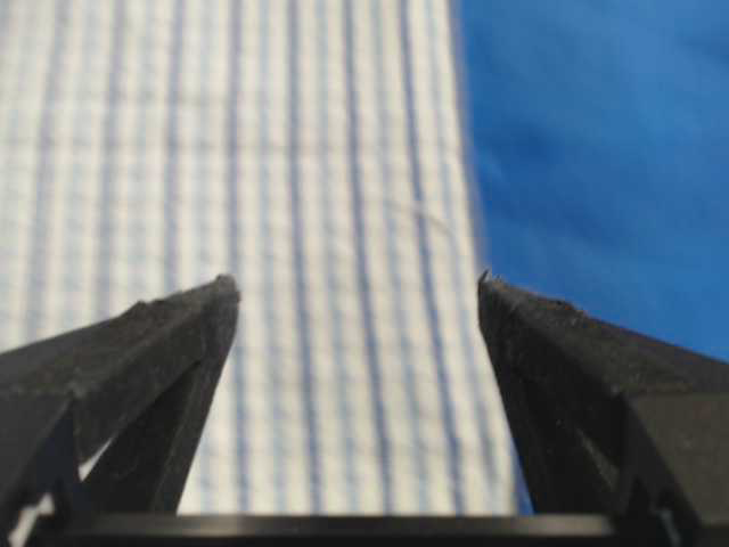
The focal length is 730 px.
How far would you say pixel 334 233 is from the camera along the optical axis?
0.309m

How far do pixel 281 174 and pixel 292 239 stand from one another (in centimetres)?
3.1

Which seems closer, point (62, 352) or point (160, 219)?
point (62, 352)

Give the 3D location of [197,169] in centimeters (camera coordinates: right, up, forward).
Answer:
(-6.7, 4.3, 31.3)

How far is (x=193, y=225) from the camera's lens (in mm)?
303

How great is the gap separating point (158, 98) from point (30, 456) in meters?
0.259

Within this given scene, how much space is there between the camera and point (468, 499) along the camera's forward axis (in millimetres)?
272

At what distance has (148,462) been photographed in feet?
0.423

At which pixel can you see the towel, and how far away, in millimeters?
(319, 229), 308 millimeters

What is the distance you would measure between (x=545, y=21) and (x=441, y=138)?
0.299 feet

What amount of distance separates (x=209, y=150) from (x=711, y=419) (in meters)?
0.262

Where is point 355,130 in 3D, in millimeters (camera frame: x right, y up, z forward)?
(2, 63, 328)

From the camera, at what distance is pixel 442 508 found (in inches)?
10.60

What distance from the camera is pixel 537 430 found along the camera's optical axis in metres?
0.132

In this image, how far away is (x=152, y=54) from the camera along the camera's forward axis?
33.2 centimetres

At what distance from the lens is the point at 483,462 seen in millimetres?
278
